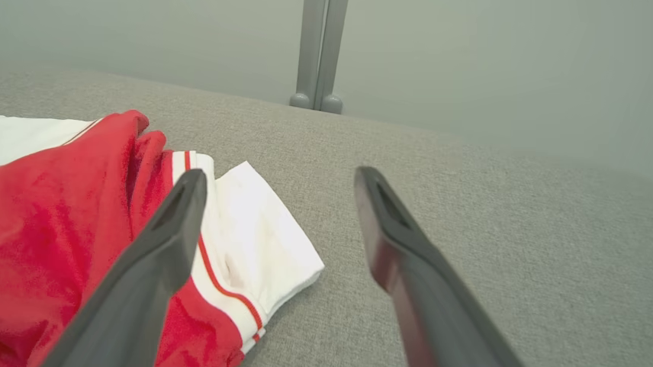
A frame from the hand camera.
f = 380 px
[request] How distant is the surface at <365, 75> from the surface at <108, 13> in cm? Answer in a sentence.
[reply] A straight line from the surface at <108, 13> to the surface at <365, 75> would be 47.0 centimetres long.
[request] How distant is the surface at <348, 262> from the surface at <619, 206> in cm? Answer in a sentence.
[reply] A straight line from the surface at <619, 206> to the surface at <348, 262> would be 26.0 centimetres long.
[request] How distant is the surface at <499, 30> from the surface at <247, 162> in cm? Answer in a sentence.
[reply] A straight line from the surface at <247, 162> to the surface at <499, 30> would be 46.3 centimetres long.
[request] how much deeper in the frame is the surface at <619, 206> than the surface at <348, 262>
In cm, please. Answer in a sentence.
[reply] The additional distance from the camera to the surface at <619, 206>, beyond the surface at <348, 262>, is 10.8 centimetres.
[request] Depth of the surface at <271, 223> from the viewer in cm? Answer in a sentence.
[reply] The photo places the surface at <271, 223> at a depth of 23.9 centimetres.
[request] Verify: the surface at <108, 13> has smaller depth from the camera than the surface at <247, 162>.
[reply] Nope
[request] Say the depth of the surface at <365, 75>. In cm, please. Tell me briefly.
[reply] The camera depth at the surface at <365, 75> is 65.1 centimetres.
[request] How far off is the surface at <499, 30> from whoever took this picture in cm? Answer in a sentence.
[reply] The camera sees the surface at <499, 30> at a depth of 57.4 centimetres.
